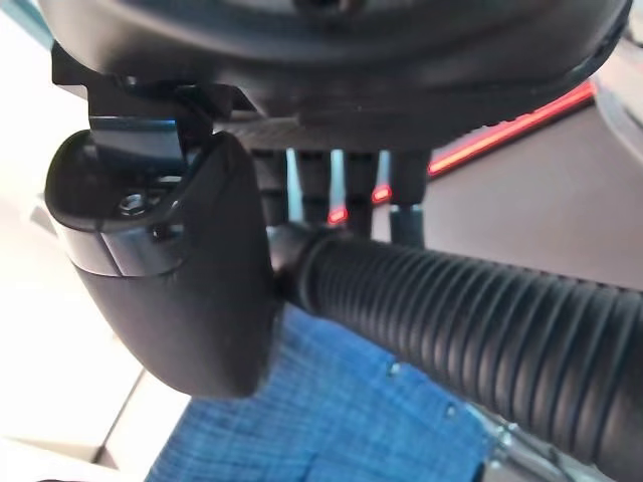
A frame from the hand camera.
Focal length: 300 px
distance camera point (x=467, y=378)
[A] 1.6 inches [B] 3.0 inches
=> B
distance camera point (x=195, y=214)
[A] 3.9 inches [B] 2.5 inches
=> B
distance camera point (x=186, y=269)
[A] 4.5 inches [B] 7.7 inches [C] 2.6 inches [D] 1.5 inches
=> C
